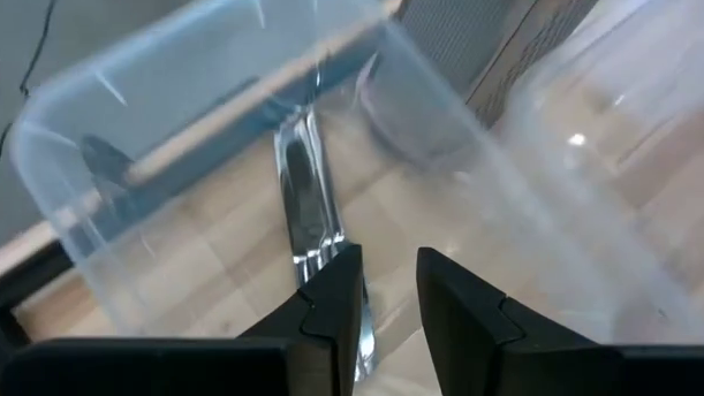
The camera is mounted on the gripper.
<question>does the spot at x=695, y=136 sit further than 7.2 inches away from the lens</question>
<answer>yes</answer>
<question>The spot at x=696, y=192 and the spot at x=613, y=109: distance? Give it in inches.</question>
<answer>about 5 inches</answer>
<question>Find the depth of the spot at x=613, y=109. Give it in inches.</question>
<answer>about 15 inches</answer>
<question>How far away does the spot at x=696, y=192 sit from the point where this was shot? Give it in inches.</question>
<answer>about 14 inches</answer>
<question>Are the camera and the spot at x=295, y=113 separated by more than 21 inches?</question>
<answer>no</answer>
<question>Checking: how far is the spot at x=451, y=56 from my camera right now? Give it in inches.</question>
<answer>about 9 inches</answer>
